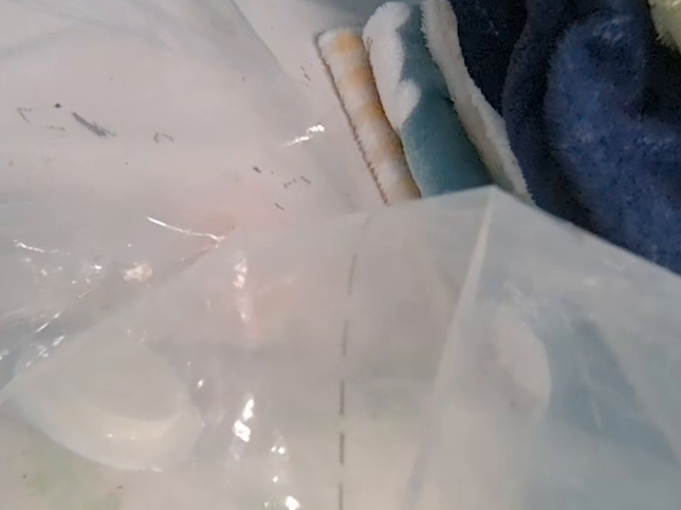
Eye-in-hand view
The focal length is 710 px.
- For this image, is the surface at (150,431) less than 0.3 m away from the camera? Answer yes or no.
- yes
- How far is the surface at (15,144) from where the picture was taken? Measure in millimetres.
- 257 mm
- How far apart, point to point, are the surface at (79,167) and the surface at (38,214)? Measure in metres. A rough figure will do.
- 0.03 m
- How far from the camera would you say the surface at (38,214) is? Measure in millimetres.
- 248 mm
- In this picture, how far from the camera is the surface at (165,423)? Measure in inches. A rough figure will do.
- 9 in
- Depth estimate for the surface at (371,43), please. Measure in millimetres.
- 376 mm
